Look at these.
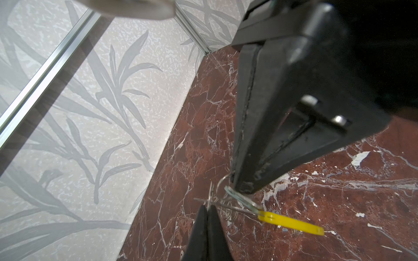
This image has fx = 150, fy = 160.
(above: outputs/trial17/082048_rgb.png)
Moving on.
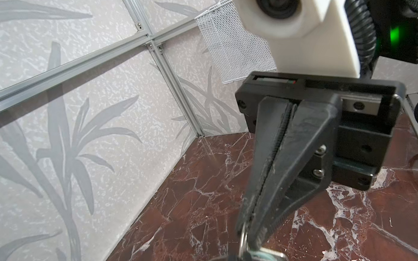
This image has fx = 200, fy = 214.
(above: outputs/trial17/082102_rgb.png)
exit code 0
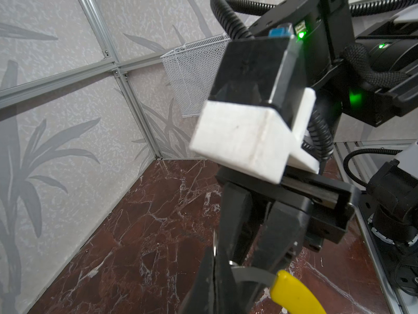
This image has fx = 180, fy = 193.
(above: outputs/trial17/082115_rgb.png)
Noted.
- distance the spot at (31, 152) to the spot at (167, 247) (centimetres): 41.6
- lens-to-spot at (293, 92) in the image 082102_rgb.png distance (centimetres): 12.4
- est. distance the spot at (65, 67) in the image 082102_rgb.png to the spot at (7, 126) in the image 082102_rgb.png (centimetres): 16.2
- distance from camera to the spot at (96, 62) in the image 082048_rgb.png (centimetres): 47.3
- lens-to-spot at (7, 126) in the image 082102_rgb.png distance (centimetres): 48.7
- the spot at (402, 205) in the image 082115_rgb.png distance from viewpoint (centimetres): 26.2
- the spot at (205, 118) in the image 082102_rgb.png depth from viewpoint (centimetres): 90.0
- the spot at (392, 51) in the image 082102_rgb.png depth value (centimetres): 15.8
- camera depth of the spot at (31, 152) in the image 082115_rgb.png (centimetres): 46.8
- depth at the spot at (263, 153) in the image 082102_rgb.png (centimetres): 11.3
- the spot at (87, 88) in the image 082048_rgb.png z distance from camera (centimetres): 46.1
